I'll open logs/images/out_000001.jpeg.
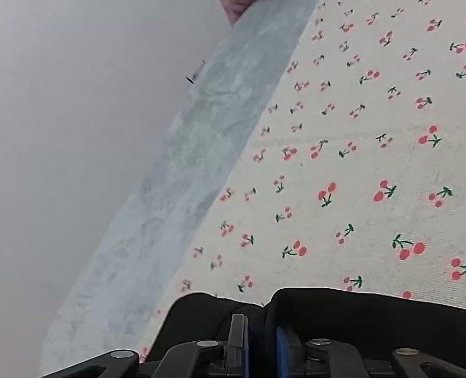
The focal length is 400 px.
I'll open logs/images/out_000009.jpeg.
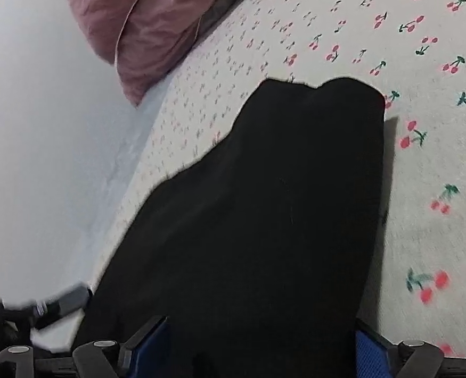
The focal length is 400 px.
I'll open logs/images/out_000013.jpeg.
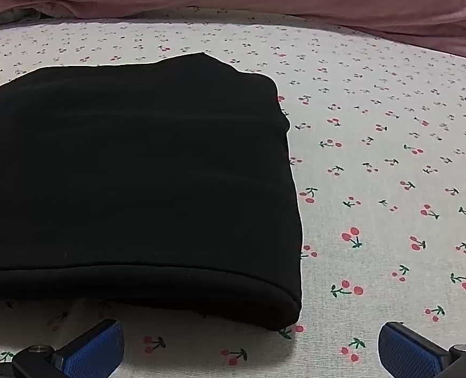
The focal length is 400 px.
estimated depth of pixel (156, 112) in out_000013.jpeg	28.5 cm
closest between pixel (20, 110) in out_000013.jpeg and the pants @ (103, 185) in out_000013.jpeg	The pants @ (103, 185) in out_000013.jpeg
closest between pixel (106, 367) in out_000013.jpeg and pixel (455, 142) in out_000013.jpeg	Pixel (106, 367) in out_000013.jpeg
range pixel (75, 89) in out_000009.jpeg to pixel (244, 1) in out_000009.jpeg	105.7 cm
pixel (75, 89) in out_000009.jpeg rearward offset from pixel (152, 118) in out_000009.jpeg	70.1 cm
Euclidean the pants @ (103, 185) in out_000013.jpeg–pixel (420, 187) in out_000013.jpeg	22.8 cm
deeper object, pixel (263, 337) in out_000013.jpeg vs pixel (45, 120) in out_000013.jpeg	Pixel (45, 120) in out_000013.jpeg
